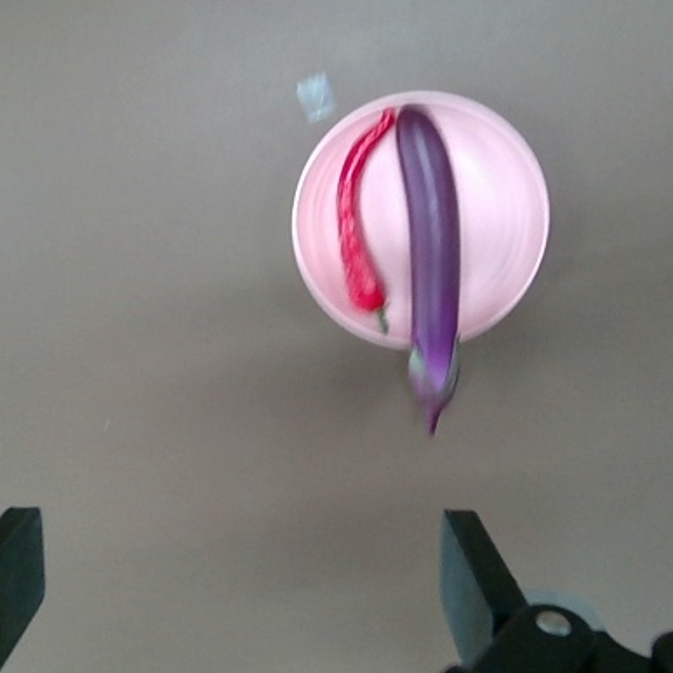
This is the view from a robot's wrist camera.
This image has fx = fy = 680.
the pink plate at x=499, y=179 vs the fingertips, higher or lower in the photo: higher
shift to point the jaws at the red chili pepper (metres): 0.071 to the right; 0.018 up
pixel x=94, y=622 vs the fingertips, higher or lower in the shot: lower
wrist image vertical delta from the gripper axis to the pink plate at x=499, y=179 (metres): 0.101 up
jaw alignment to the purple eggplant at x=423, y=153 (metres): 0.110 to the right; 0.118 up
